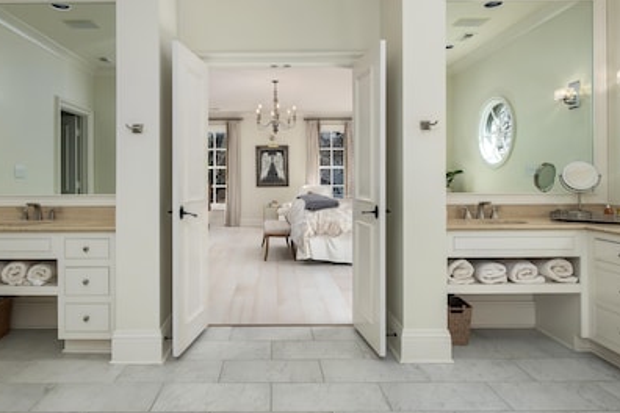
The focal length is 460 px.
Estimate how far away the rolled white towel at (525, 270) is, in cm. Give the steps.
Edge pixels: (507, 277), (543, 276)
Real size ≈ 23.9 cm
Size in pixels = √((543 − 507)² + (277 − 276)²) = 36 px
Depth = focal length × real size ÷ size in pixels = 460 × 23.9 ÷ 36 = 305.4 cm
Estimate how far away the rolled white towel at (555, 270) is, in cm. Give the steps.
Edge pixels: (538, 270), (575, 270)
Real size ≈ 24.1 cm
Size in pixels = 575 − 538 = 37 px
Depth = focal length × real size ÷ size in pixels = 460 × 24.1 ÷ 37 = 299.6 cm
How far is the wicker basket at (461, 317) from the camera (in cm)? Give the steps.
Edge pixels: (458, 295), (458, 345)
Real size ≈ 34.1 cm
Size in pixels = 345 − 295 = 50 px
Depth = focal length × real size ÷ size in pixels = 460 × 34.1 ÷ 50 = 313.7 cm
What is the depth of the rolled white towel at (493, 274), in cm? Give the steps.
Edge pixels: (474, 272), (507, 272)
Real size ≈ 22.0 cm
Size in pixels = 507 − 474 = 33 px
Depth = focal length × real size ÷ size in pixels = 460 × 22.0 ÷ 33 = 306.7 cm
